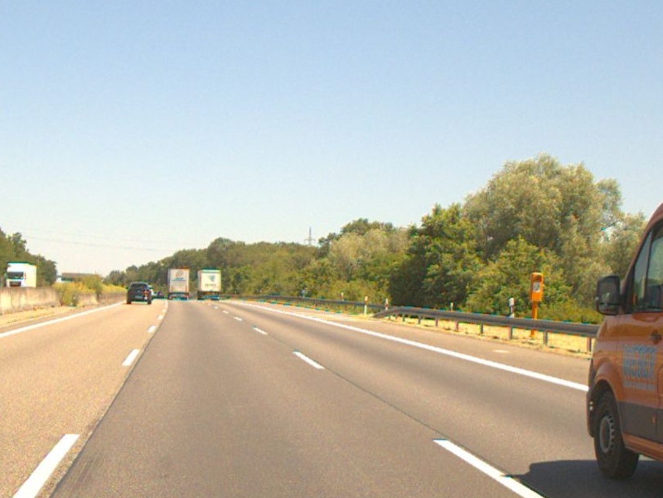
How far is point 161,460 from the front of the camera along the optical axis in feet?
36.4

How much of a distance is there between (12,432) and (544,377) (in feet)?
39.9

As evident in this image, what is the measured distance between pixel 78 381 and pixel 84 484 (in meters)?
10.2

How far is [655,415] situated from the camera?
10.5 meters

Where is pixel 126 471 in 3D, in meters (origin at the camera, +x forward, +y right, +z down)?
(10.42, -1.61, 1.67)

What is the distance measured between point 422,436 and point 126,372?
9.34 metres

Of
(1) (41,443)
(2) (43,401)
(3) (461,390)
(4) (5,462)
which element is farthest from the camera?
(3) (461,390)

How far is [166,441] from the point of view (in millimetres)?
12644

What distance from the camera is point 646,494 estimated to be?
33.4 feet

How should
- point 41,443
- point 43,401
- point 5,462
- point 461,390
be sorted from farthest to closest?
point 461,390, point 43,401, point 41,443, point 5,462

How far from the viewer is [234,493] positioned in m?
9.65

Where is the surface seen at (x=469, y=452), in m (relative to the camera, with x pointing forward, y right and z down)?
(12.70, 1.29, 1.83)

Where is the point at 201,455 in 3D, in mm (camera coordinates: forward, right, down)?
(11592, -1131, 1710)

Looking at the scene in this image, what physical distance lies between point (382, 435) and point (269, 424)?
4.47 feet

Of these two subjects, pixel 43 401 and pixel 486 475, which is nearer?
pixel 486 475

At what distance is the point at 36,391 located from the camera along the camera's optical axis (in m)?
18.0

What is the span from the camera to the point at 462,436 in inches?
545

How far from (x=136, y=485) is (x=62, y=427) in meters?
4.01

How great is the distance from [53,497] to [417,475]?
3110 mm

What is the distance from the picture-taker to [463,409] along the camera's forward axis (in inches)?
657

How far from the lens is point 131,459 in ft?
36.9

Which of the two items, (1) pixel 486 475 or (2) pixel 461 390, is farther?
(2) pixel 461 390
